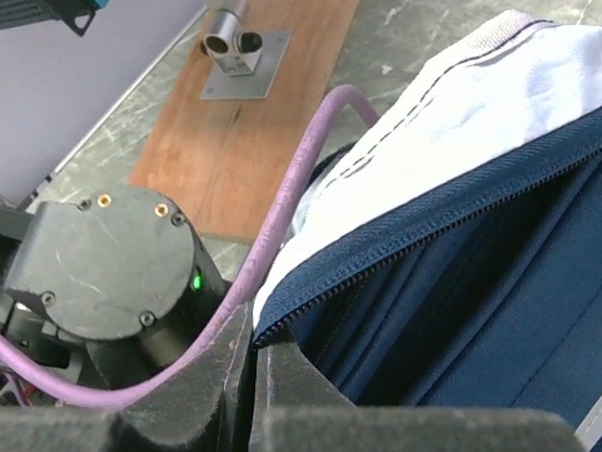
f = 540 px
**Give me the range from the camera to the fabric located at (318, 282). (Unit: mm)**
119 mm.

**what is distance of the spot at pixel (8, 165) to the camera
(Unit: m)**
0.764 m.

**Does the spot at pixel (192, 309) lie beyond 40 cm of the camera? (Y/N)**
N.

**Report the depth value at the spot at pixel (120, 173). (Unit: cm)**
68.9 cm.

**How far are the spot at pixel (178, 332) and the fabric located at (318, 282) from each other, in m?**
0.082 m.

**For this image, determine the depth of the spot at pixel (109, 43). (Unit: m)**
0.770 m.

